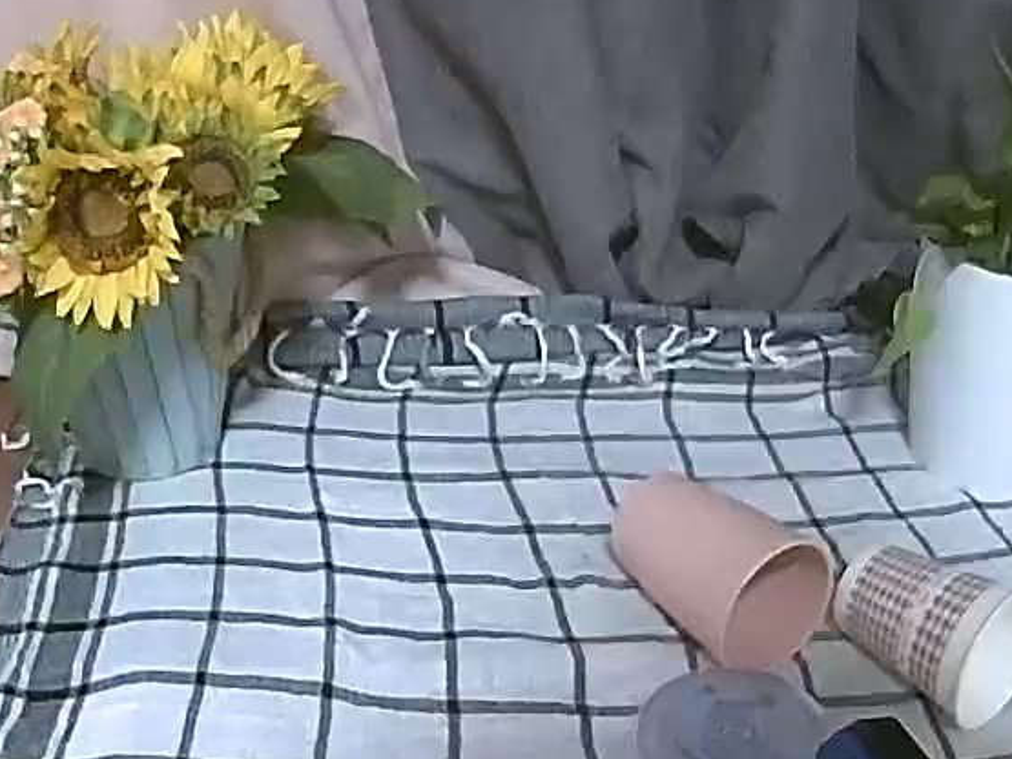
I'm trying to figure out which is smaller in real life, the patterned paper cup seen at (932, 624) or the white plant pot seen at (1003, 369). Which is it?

The patterned paper cup.

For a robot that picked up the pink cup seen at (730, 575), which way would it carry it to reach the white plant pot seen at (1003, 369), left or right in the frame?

Right.

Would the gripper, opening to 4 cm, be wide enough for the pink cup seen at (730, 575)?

Nope.

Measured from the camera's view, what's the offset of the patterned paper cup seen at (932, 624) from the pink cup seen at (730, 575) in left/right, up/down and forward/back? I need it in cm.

9.6 cm to the right, 2.3 cm down and 3.2 cm back.

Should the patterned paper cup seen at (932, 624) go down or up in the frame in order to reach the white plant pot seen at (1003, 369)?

Up.

